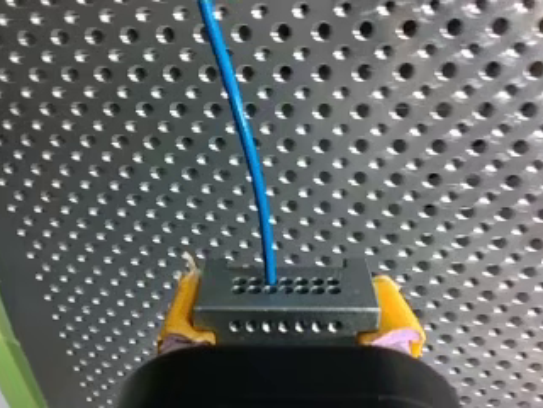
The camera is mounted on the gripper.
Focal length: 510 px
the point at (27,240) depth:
37 centimetres
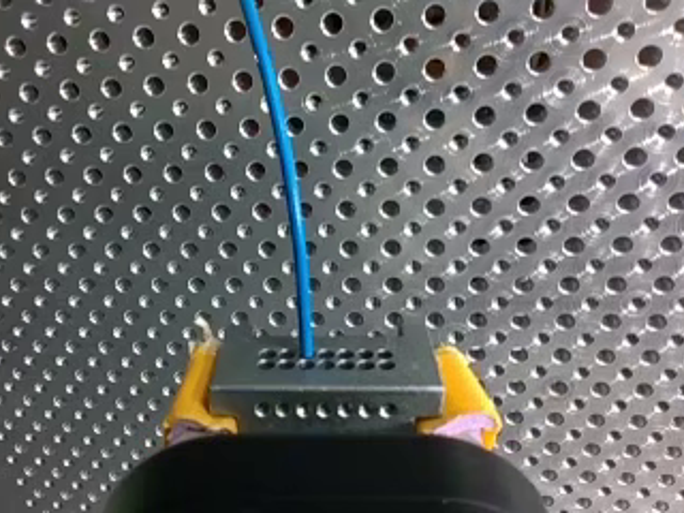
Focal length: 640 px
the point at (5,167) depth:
31 centimetres
